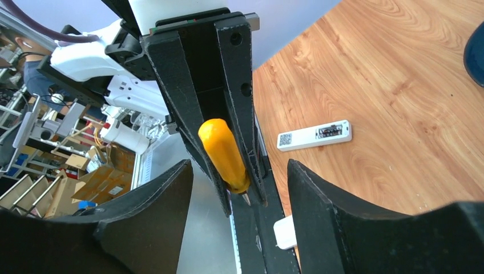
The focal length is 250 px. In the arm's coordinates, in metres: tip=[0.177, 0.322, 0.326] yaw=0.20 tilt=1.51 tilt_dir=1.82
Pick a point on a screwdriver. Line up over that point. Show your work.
Screwdriver: pixel (216, 135)
Where the gripper would land: (248, 176)
Gap right in the picture ≈ 0.022 m (measured in the arm's xy plane; from this camera angle, the point appears left of the landing spot)
Gap up in the picture ≈ -0.007 m (measured in the arm's xy plane; from this camera angle, the point appears above the landing spot)
Picture right, in the arm's axes = (cos(yaw), sin(yaw)) = (cos(0.20), sin(0.20)) = (0.980, 0.199)
Picture up, in the arm's axes = (-sin(yaw), cos(yaw)) = (-0.199, 0.980)
Move = gap right × picture right + gap up × picture up = 0.022 × (0.980, 0.199) + (-0.007) × (-0.199, 0.980) = (0.023, -0.002) m
Target = tip + move = (0.177, 0.322) + (0.023, -0.002) = (0.200, 0.320) m
Distance to move = √(0.023² + (-0.002)²) = 0.023 m
Lined up before moving (within 0.02 m)? 0.023 ≥ 0.02, so no
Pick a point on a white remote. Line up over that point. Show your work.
White remote: pixel (330, 133)
Where the gripper would land: (248, 176)
Gap right in the picture ≈ -0.012 m (measured in the arm's xy plane; from this camera angle, the point appears right of the landing spot)
Gap up in the picture ≈ 0.193 m
Picture right, in the arm's axes = (cos(yaw), sin(yaw)) = (cos(0.20), sin(0.20)) = (0.980, 0.199)
Picture up, in the arm's axes = (-sin(yaw), cos(yaw)) = (-0.199, 0.980)
Move = gap right × picture right + gap up × picture up = -0.012 × (0.980, 0.199) + 0.193 × (-0.199, 0.980) = (-0.050, 0.187) m
Target = tip + move = (0.177, 0.322) + (-0.050, 0.187) = (0.127, 0.509) m
Distance to move = √((-0.050)² + 0.187²) = 0.194 m
Lined up before moving (within 0.02 m)? 0.194 ≥ 0.02, so no
